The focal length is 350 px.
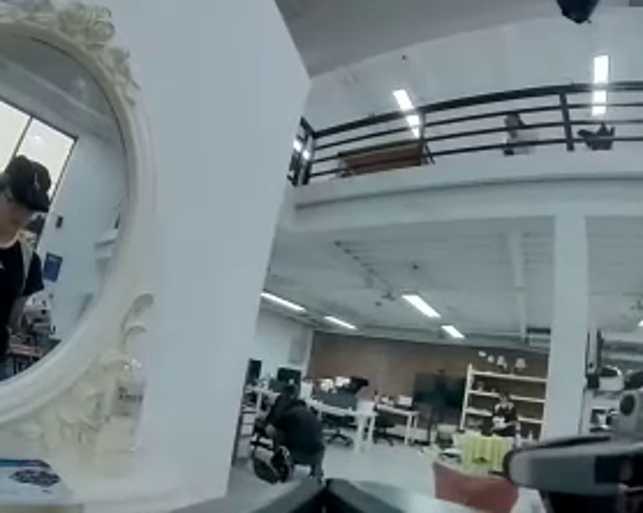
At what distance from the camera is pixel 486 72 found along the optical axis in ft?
13.25

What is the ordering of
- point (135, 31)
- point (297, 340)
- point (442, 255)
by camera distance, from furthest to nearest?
1. point (297, 340)
2. point (442, 255)
3. point (135, 31)

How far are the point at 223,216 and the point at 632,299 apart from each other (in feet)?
14.23

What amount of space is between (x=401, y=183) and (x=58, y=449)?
279.1 centimetres

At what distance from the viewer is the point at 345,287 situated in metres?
4.58

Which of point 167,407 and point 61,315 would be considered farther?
point 167,407

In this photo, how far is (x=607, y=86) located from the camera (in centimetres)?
253.3

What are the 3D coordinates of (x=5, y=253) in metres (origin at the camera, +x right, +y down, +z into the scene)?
(-0.501, -0.023, 0.451)

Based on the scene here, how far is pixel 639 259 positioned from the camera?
2552 millimetres

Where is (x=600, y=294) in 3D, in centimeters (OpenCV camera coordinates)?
(308.6, 32.8, 326.8)

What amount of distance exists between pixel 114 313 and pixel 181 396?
0.864 feet

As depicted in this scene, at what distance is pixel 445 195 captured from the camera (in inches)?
106.12

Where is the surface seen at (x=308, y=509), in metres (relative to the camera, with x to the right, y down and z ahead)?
(-0.004, 0.071, 0.082)

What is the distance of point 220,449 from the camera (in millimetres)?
774

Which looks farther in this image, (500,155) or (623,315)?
(623,315)

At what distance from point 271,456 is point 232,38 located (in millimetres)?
3847

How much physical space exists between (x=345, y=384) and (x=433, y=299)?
6.217 ft

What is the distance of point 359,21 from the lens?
3906 mm

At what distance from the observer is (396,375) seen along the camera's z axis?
510.1 centimetres

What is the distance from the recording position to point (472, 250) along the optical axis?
329.5cm

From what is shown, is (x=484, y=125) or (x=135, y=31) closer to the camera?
(x=135, y=31)

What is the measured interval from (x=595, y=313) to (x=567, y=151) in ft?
7.06

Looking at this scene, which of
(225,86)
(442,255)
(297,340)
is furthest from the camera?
(297,340)
